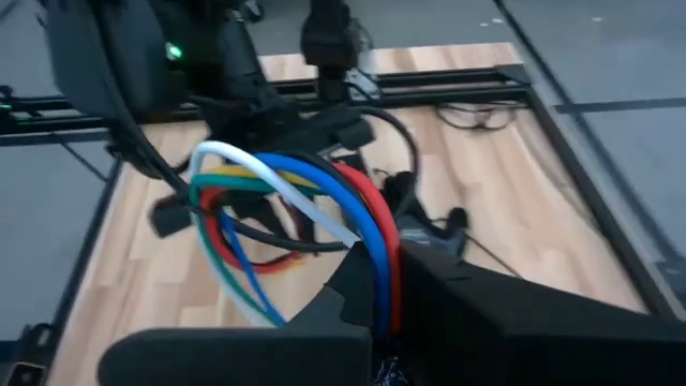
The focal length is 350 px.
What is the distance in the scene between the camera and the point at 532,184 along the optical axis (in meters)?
0.546

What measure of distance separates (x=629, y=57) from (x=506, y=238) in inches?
98.04

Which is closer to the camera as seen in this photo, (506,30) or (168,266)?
(168,266)

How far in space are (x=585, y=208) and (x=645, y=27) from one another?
2.784 m

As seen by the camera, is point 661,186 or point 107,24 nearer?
point 107,24

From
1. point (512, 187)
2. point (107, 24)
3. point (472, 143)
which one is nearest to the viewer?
point (107, 24)

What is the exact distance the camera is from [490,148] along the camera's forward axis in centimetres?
59.2

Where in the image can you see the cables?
[270,184]

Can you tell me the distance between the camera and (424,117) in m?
0.637

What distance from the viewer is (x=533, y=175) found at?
55.8 centimetres

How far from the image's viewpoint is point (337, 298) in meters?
0.064

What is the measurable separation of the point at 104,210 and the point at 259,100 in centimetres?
42.1

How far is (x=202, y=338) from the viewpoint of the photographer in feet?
0.115

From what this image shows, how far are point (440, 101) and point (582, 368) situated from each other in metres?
0.659

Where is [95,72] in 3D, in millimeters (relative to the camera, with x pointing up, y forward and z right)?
(60, 170, -123)

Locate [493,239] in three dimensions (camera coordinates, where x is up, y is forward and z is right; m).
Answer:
(-0.064, 0.492, 0.212)

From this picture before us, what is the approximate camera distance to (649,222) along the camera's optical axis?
1.487 metres

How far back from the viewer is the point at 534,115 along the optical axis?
637 mm
